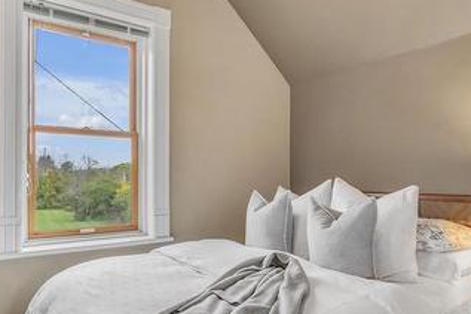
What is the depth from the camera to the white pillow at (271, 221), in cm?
224.9
